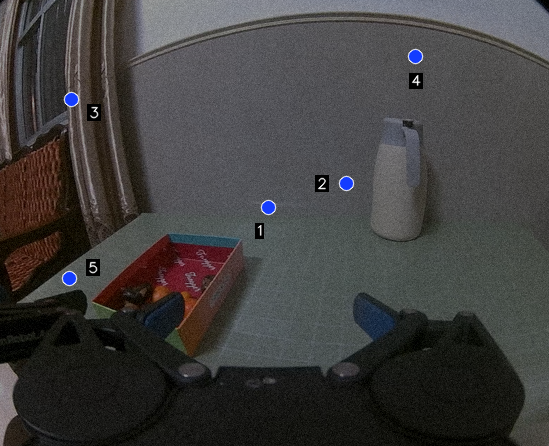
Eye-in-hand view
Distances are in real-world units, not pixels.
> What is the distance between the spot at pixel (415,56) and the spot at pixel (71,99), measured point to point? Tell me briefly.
Straight line: 101.8 centimetres.
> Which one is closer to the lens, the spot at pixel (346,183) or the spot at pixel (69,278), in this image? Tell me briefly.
The spot at pixel (69,278), I think.
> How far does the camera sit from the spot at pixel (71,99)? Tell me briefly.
59.7 centimetres or so.
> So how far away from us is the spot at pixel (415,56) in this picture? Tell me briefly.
The depth is 47.7 centimetres.
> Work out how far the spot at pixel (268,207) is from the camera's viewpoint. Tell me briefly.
The camera is 73.8 centimetres from the spot at pixel (268,207).
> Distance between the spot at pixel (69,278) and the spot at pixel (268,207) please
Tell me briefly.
That's roughly 55.7 centimetres.
